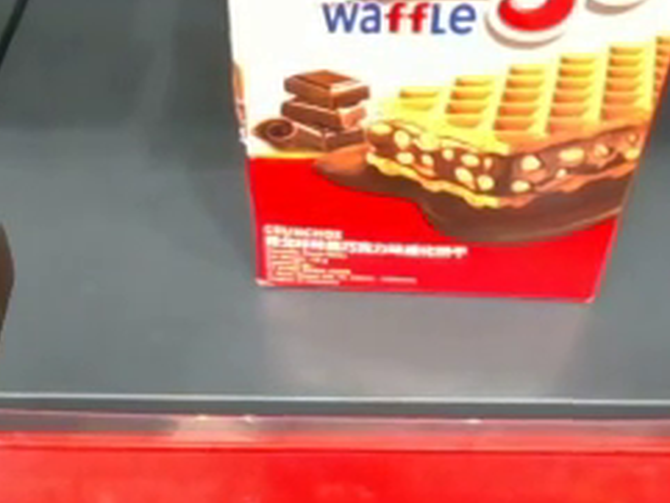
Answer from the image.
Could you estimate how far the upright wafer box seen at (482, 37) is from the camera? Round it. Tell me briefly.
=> 0.20 metres.
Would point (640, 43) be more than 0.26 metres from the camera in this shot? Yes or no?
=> No.
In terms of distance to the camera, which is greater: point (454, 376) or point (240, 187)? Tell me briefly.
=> Looks like point (240, 187).
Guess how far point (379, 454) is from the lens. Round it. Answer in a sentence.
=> It's about 0.23 metres away.
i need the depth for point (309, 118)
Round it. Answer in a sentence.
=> Point (309, 118) sits about 0.22 metres away.
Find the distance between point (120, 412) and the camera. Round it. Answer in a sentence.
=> Point (120, 412) sits about 0.23 metres away.
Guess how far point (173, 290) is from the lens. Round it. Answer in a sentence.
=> The camera is 0.26 metres from point (173, 290).
